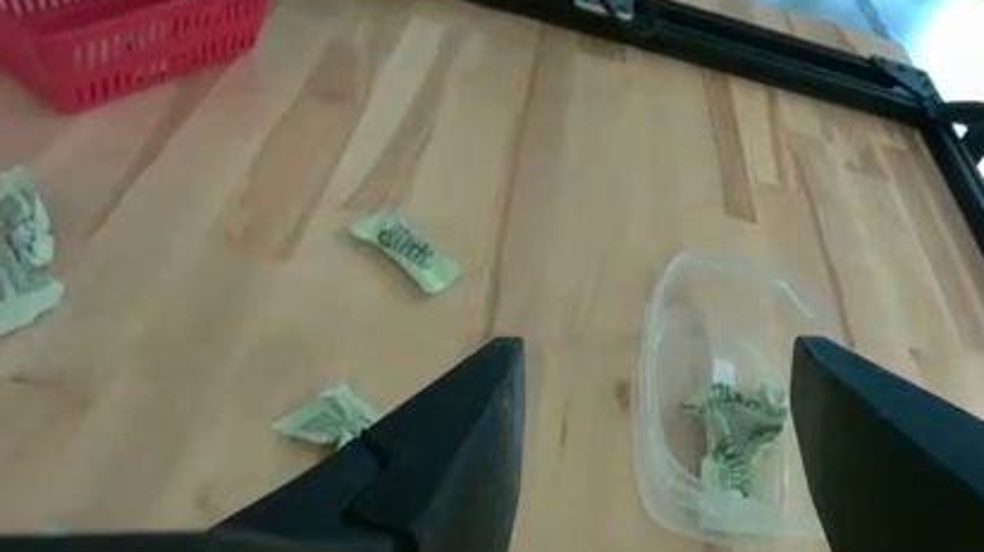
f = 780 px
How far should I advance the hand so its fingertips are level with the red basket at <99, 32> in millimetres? 306 mm
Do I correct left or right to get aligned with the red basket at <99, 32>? Left
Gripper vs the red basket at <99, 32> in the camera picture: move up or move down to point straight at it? Up
